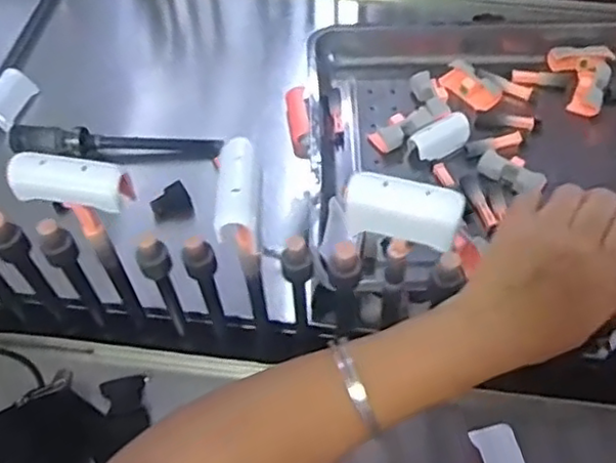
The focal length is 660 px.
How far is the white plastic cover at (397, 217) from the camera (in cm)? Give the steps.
Edges: (343, 199), (462, 220)
Physical span: about 7.9 cm
Apparent span = sqrt((462 - 343)^2 + (220 - 199)^2) = 121 px
Distance = focal length * physical span / apparent span = 660 * 7.9 / 121 = 43.1 cm
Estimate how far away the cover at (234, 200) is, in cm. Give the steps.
Edges: (235, 137), (232, 237)
Physical span: about 6.7 cm
Apparent span = sqrt((235 - 232)^2 + (237 - 137)^2) = 100 px
Distance = focal length * physical span / apparent span = 660 * 6.7 / 100 = 44.2 cm
